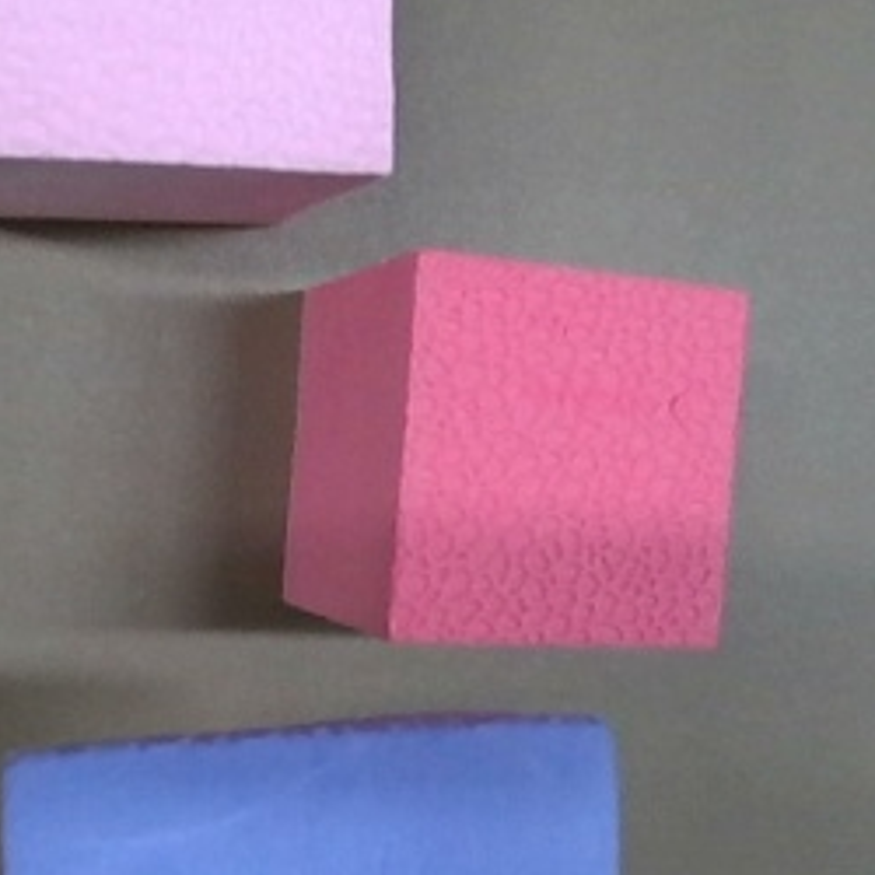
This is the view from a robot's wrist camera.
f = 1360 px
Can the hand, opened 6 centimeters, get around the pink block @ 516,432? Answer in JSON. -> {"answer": false}
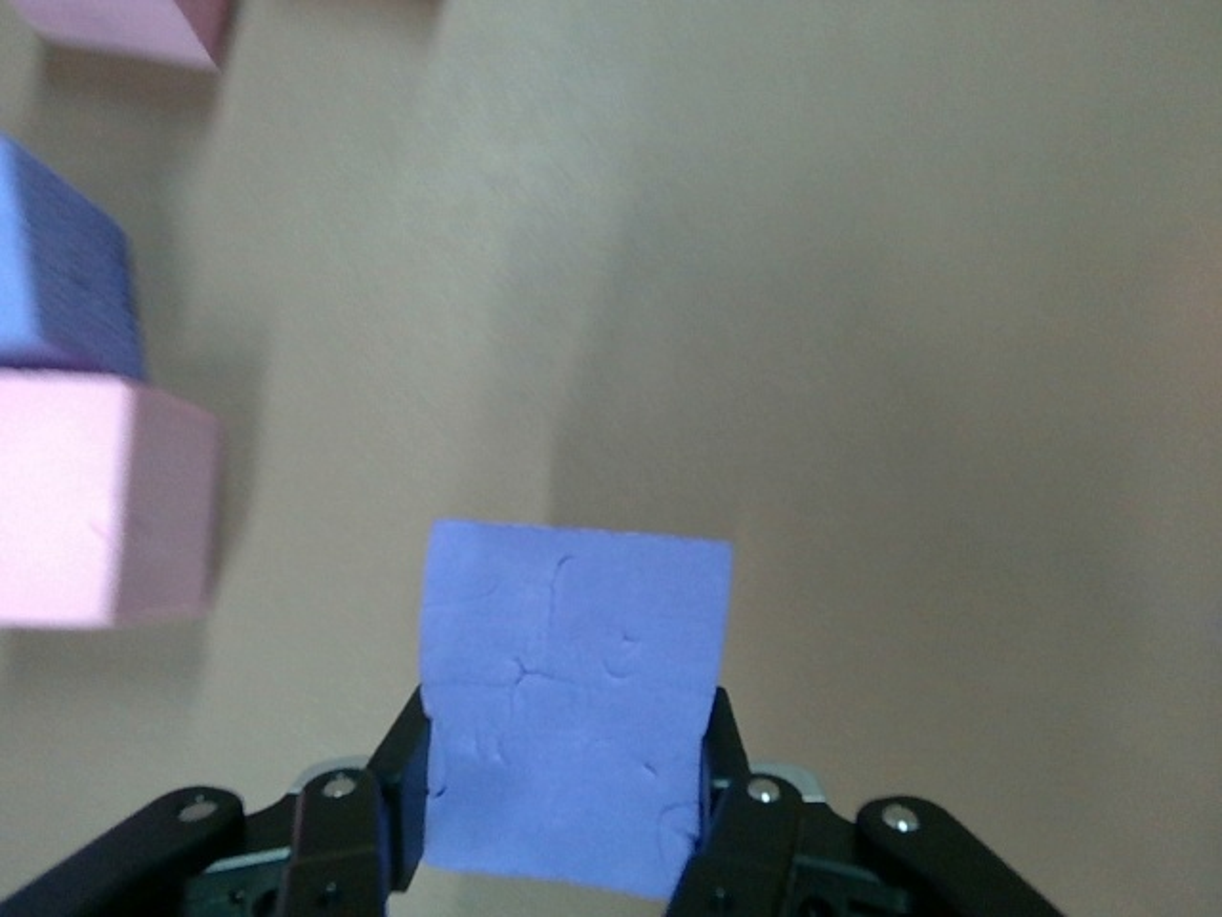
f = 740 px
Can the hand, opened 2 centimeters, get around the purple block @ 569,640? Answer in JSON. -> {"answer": false}
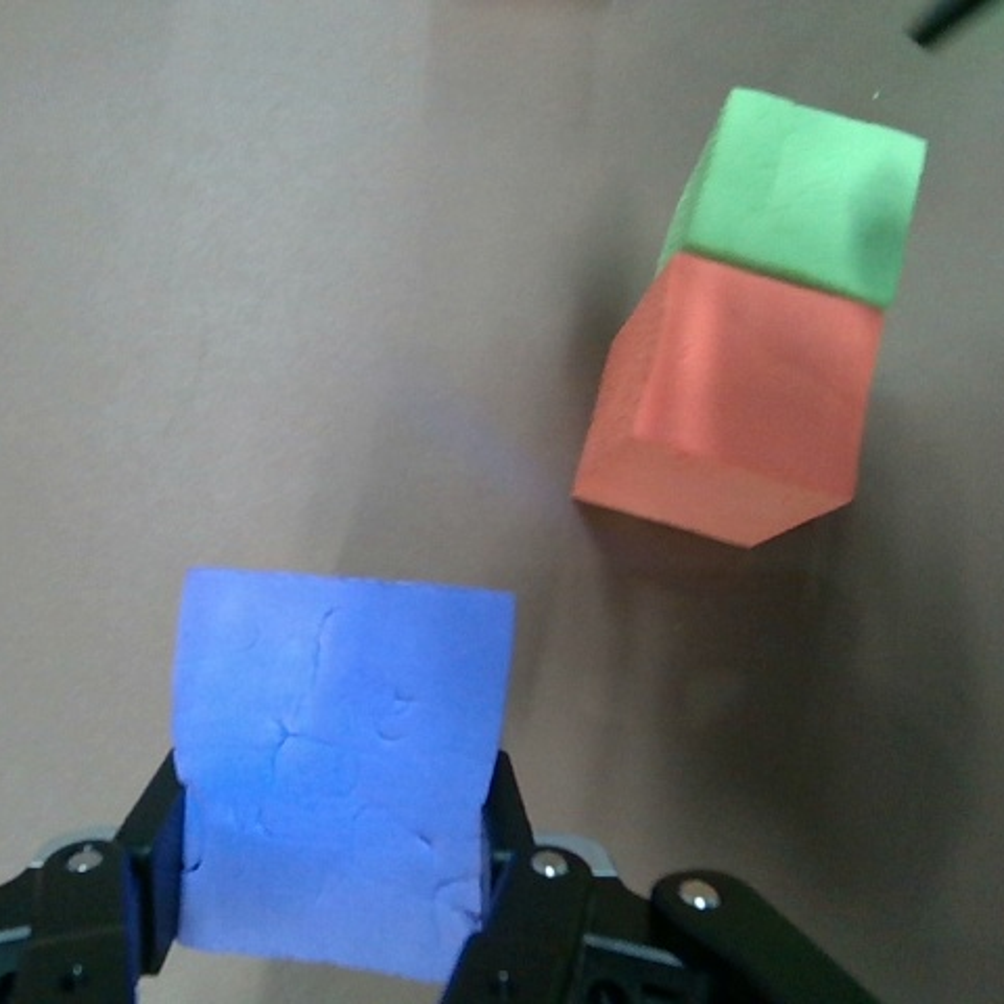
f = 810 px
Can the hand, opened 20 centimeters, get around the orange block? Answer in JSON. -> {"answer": true}
